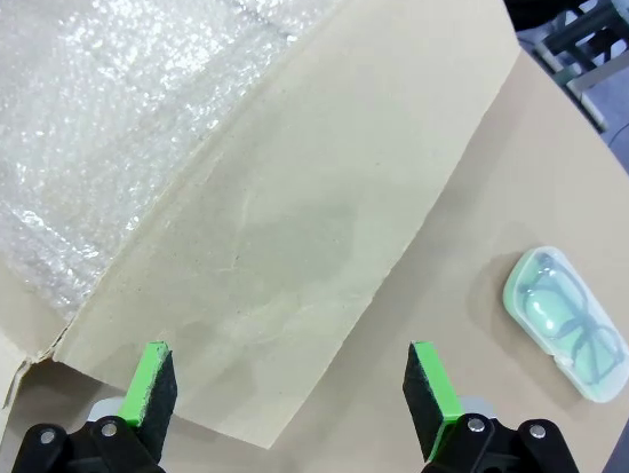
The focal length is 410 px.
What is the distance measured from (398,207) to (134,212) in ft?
0.49

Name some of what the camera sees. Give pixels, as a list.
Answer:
- mint-green glasses case (567, 323)

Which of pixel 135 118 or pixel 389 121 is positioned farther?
pixel 135 118

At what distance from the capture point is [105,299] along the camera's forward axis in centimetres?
13.3

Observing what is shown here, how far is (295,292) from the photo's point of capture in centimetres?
19.2

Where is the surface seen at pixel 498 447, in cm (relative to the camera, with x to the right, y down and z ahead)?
(4.5, 5.2, 8.5)

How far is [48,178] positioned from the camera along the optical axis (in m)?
0.21

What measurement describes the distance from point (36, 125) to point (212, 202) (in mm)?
162

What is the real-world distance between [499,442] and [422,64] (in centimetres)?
19.2

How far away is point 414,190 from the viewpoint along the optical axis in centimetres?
23.1

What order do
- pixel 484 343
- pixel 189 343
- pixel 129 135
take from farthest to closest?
pixel 484 343 → pixel 129 135 → pixel 189 343

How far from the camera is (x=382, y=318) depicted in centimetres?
26.0

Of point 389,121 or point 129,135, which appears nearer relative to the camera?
point 389,121

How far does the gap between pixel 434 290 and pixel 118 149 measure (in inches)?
8.74

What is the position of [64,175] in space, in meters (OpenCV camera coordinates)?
(-0.149, -0.037, 0.215)

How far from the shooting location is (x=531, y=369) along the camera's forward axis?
0.937 ft

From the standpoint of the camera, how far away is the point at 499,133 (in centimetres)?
30.3

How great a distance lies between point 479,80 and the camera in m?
0.25
